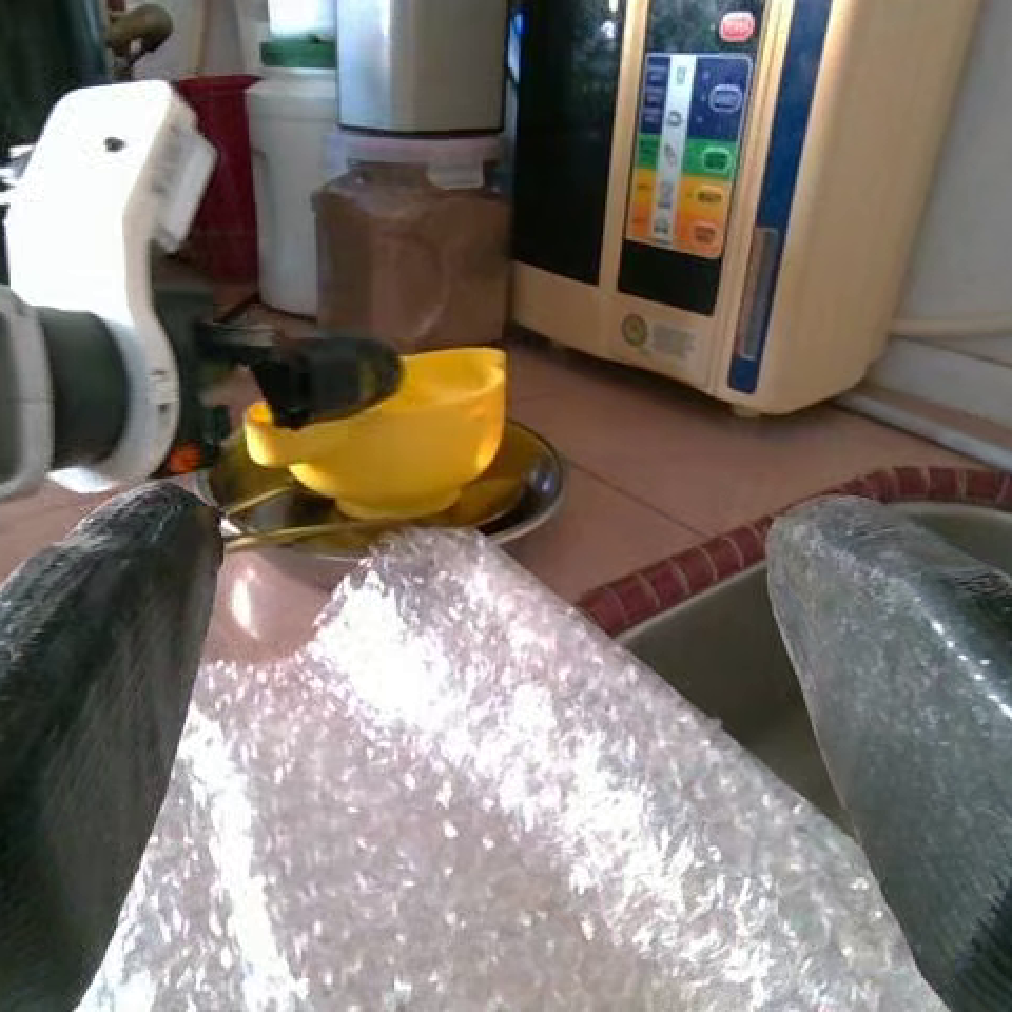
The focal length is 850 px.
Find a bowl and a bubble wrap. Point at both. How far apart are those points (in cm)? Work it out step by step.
Bowl: pixel (395, 462), depth ~ 35.9 cm
Bubble wrap: pixel (456, 806), depth ~ 21.4 cm
Difference in the image plane ~ 9.5 cm
Depth difference = 35.9 - 21.4 = 14.5 cm
Total distance = sqrt(difference in the image plane**2 + depth difference**2) = sqrt(9.5**2 + 14.5**2) = 17.3 cm
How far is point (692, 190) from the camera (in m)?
0.48
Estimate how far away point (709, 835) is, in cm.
19.4
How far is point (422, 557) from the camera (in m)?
0.29
